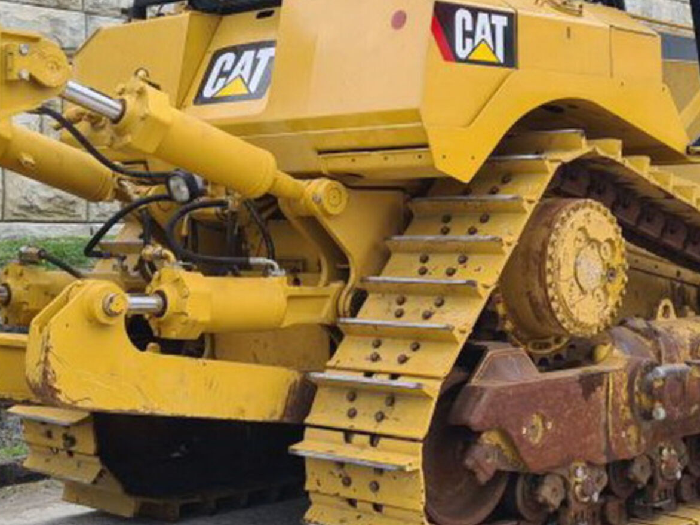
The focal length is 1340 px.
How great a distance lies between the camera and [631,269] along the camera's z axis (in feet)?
19.1

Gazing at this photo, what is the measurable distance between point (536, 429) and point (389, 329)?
0.61 meters

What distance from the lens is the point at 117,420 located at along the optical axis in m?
5.36

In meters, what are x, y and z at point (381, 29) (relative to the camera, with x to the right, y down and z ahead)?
(0.10, -0.76, 4.37)

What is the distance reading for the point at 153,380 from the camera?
3997mm

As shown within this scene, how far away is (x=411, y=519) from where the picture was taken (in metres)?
4.05

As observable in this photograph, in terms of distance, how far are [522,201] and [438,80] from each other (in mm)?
537

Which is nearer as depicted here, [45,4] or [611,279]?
[611,279]

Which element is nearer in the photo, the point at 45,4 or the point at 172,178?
the point at 172,178

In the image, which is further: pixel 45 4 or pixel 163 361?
pixel 45 4

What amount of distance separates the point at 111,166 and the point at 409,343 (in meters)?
1.10

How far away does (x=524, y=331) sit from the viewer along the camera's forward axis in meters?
4.84

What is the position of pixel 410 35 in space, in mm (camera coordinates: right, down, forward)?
(193, -726, 4266)

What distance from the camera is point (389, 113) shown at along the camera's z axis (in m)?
4.27

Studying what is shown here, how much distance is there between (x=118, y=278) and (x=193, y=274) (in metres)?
0.78

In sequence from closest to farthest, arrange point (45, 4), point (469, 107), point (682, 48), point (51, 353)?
point (51, 353) < point (469, 107) < point (682, 48) < point (45, 4)

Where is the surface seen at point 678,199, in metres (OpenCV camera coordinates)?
(1.30, -0.25, 5.24)

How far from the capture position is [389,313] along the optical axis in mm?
4446

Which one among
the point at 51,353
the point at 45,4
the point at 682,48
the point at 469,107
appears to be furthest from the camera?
the point at 45,4

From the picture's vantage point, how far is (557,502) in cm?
468

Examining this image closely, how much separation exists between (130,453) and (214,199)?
50.6 inches

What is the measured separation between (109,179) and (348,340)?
1168 mm

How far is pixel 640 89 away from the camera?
5.21 meters
